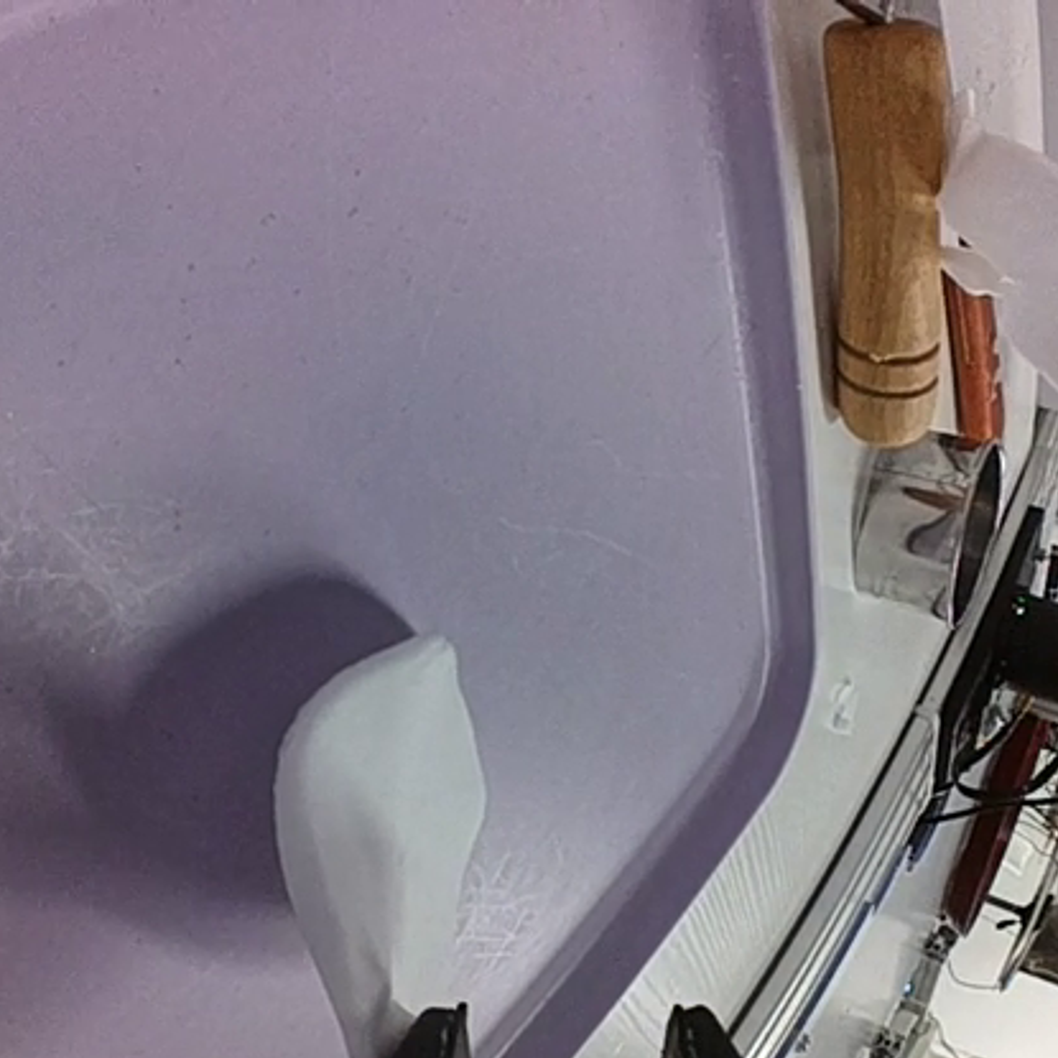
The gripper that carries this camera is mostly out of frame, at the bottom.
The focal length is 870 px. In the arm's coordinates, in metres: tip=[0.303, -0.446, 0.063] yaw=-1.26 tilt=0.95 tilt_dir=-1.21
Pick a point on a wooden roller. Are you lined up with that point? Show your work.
Wooden roller: pixel (885, 70)
Spot straight below the gripper: (305, 867)
Error right in the image ≈ 0.143 m
Error up in the image ≈ 0.127 m
Image right, in the arm's axes = (cos(yaw), sin(yaw)) = (cos(-1.26), sin(-1.26)) = (0.306, -0.952)
Image up, in the arm's axes = (-sin(yaw), cos(yaw)) = (0.952, 0.306)
Move = error right · image right + error up · image up = 0.143 · (0.306, -0.952) + 0.127 · (0.952, 0.306) = (0.165, -0.097) m
Goal = tip + move = (0.303, -0.446) + (0.165, -0.097) = (0.468, -0.543) m
Length of the move = √(0.165² + (-0.097)²) = 0.191 m
Lined up (within 0.02 m)? 0.191 ≥ 0.02, so no
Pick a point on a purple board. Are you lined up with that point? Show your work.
Purple board: pixel (238, 345)
Spot straight below the gripper: (305, 867)
Error right in the image ≈ 0.002 m
Error up in the image ≈ 0.075 m
Image right, in the arm's axes = (cos(yaw), sin(yaw)) = (cos(-1.26), sin(-1.26)) = (0.306, -0.952)
Image up, in the arm's axes = (-sin(yaw), cos(yaw)) = (0.952, 0.306)
Move = error right · image right + error up · image up = 0.002 · (0.306, -0.952) + 0.075 · (0.952, 0.306) = (0.072, 0.021) m
Goal = tip + move = (0.303, -0.446) + (0.072, 0.021) = (0.375, -0.425) m
Length of the move = √(0.072² + 0.021²) = 0.075 m
Lined up (within 0.02 m)? 0.075 ≥ 0.02, so no
